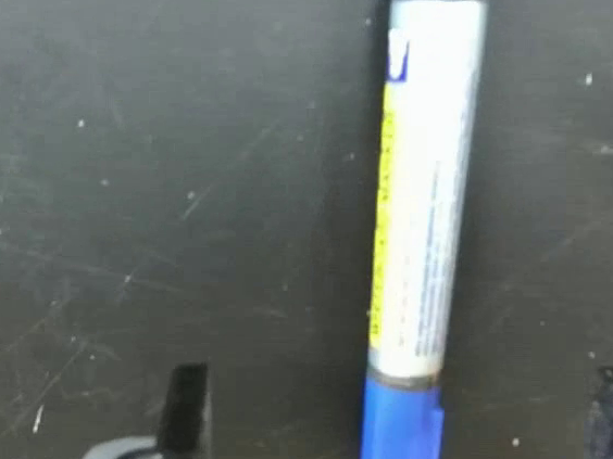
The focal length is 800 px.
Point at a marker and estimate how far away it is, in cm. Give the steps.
Pixel: (422, 190)
Opposite edges: (375, 228), (460, 235)
Size in the image = √((460 - 375)² + (235 - 228)²) = 85 px
True size ≈ 1.9 cm
Distance = focal length × true size / size in the image = 800 × 1.9 / 85 = 17.9 cm
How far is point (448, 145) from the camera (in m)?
0.164
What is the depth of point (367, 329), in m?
0.197
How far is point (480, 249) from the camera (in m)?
0.187
